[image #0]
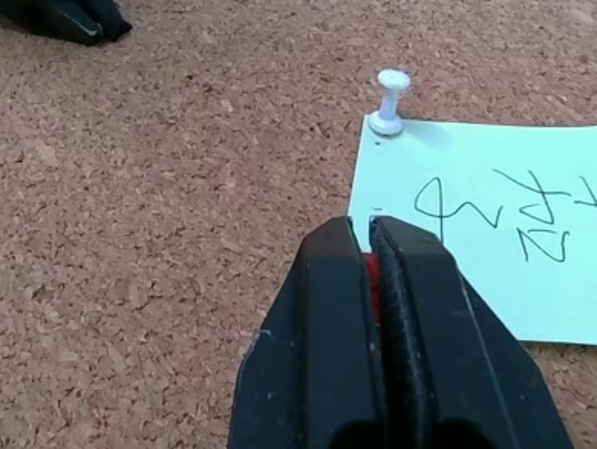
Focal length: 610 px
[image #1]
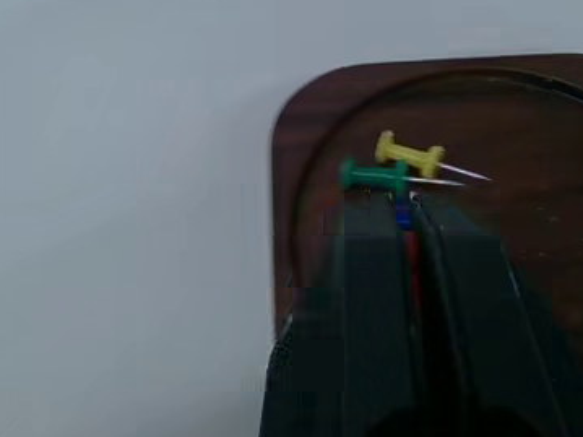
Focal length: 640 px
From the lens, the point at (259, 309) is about 145 millimetres away.
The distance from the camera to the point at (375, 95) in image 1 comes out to 166 millimetres.
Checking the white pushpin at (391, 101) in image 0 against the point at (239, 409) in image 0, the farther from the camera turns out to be the white pushpin at (391, 101) in image 0.
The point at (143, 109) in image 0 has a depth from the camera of 138 millimetres.
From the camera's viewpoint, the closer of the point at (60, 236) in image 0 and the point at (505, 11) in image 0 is the point at (60, 236) in image 0.
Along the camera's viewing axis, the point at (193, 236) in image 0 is 117 millimetres out.
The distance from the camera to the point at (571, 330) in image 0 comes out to 101 millimetres.
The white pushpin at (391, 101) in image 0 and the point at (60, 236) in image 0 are 72 millimetres apart.
